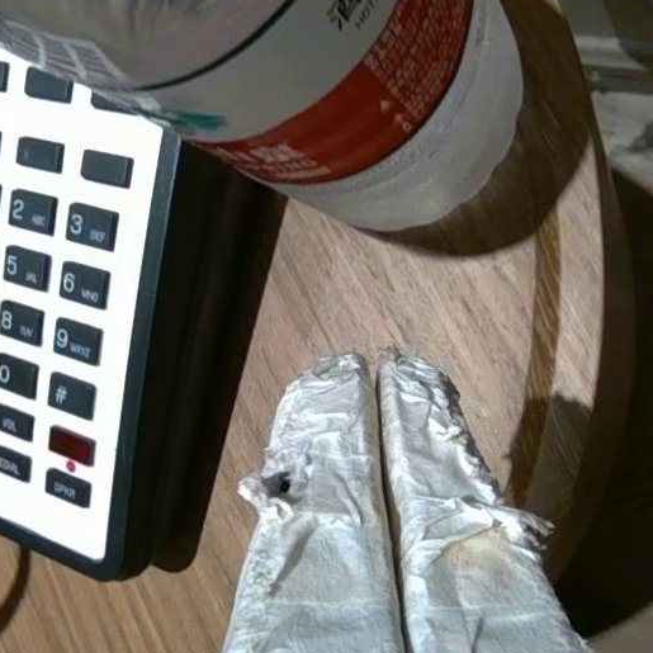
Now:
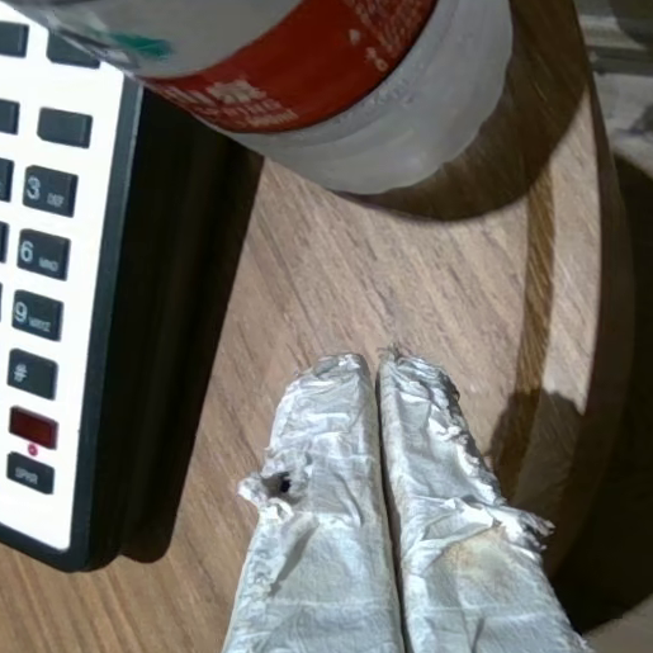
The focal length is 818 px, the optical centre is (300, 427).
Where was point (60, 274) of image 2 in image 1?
[100, 304]
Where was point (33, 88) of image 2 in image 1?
[78, 131]
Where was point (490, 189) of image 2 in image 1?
[501, 227]
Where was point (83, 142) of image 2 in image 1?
[124, 183]
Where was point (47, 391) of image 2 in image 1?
[86, 411]
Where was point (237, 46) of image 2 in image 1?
[283, 119]
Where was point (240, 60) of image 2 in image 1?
[284, 129]
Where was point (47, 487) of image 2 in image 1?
[84, 501]
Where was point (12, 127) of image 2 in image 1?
[56, 167]
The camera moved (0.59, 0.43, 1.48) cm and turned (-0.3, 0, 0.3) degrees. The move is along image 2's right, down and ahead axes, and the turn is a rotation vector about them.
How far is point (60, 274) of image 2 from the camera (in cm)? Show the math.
Same point in image 1: (100, 304)
Lens distortion: small
Corrected for the turn = (100, 304) rotated by (0.3, 0, -0.3) degrees = (99, 301)
Parallax in x = 99 − 60 = 39 px
Pixels from centre = 99 − 300 = -201 px
Depth = (focal length × move right − pixels from centre × move ahead) ÷ parallax = (818 × 0.59 − (-201) × 1.48) ÷ 39 = (482.62 − (-297.48)) ÷ 39 = 780.1 ÷ 39 = 20.0 cm
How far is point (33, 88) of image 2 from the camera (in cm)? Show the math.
Same point in image 1: (78, 131)
Lens distortion: small
Corrected for the turn = (78, 131) rotated by (0.3, 0, -0.3) degrees = (76, 127)
Parallax in x = 76 − 33 = 43 px
Pixels from centre = 76 − 300 = -224 px
Depth = (focal length × move right − pixels from centre × move ahead) ÷ parallax = (818 × 0.59 − (-224) × 1.48) ÷ 43 = (482.62 − (-331.52)) ÷ 43 = 814.14 ÷ 43 = 18.9 cm
